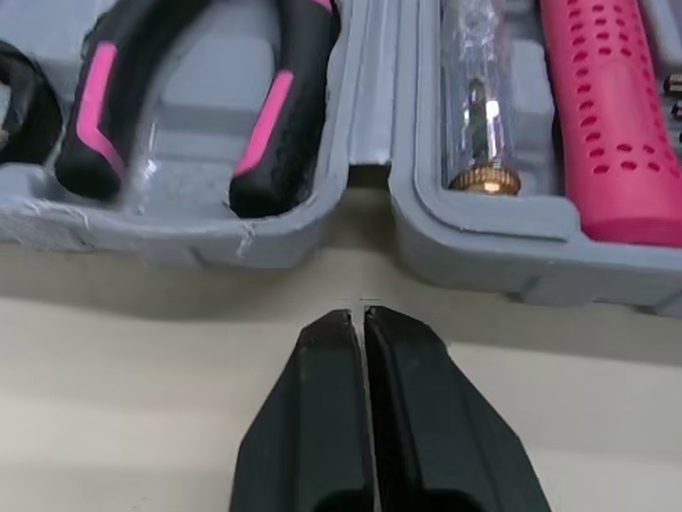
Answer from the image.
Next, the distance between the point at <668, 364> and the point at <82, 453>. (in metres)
0.113 metres

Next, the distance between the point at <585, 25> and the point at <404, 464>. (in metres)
0.108 metres

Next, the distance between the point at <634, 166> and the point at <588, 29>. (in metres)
0.038 metres

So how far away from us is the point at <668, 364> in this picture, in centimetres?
10.6 centimetres

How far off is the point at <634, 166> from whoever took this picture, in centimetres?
10.5 centimetres

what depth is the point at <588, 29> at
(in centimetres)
12.4 centimetres

